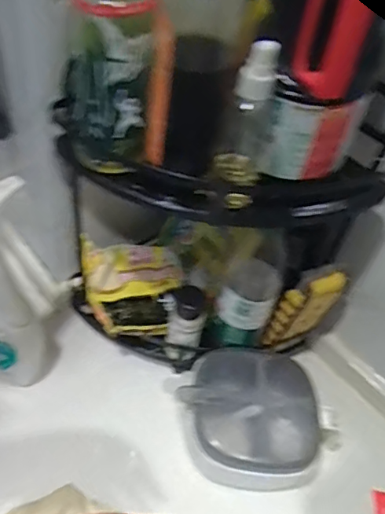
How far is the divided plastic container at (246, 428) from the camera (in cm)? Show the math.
Edge pixels: (182, 432), (339, 432)
Actual size ≈ 17.7 cm
Size in pixels = 339 − 182 = 157 px
Focal length ≈ 510 px
Distance from the camera = focal length × actual size ÷ size in pixels = 510 × 17.7 ÷ 157 = 57.5 cm
